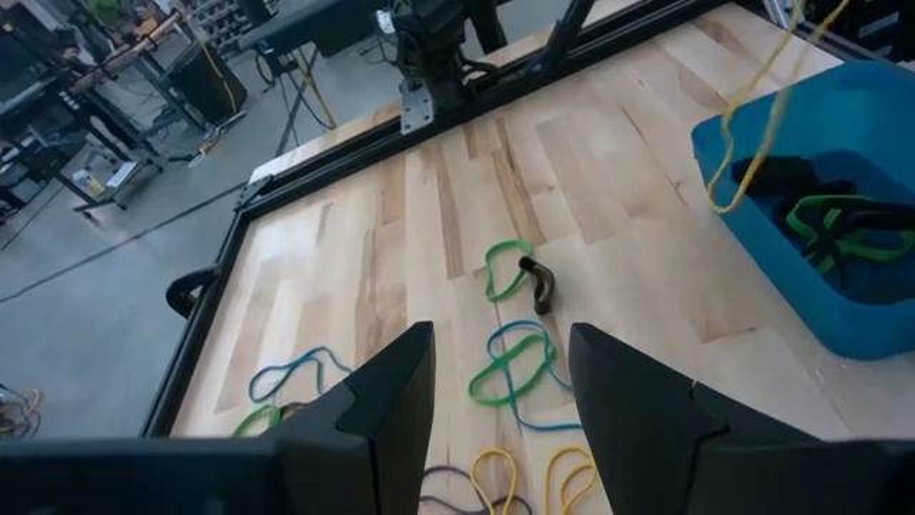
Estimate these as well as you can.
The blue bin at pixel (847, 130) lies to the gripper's right.
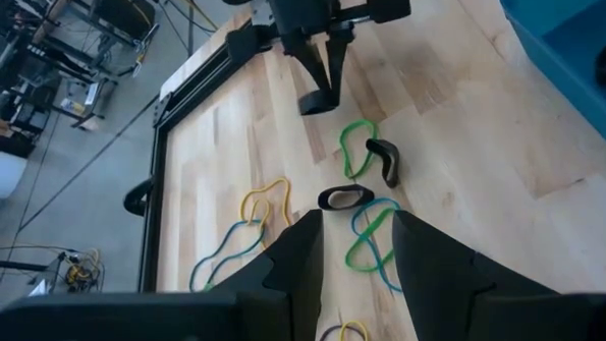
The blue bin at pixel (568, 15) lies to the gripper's right.
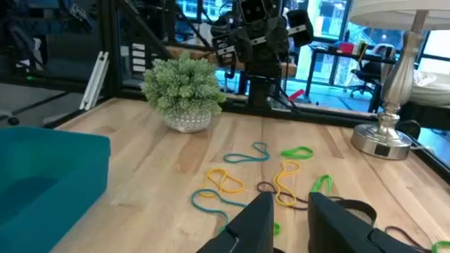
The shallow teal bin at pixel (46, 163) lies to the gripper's left.
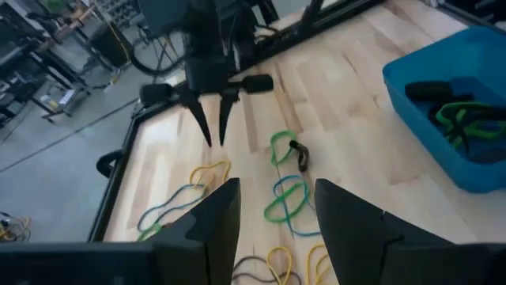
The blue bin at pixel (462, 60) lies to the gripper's right.
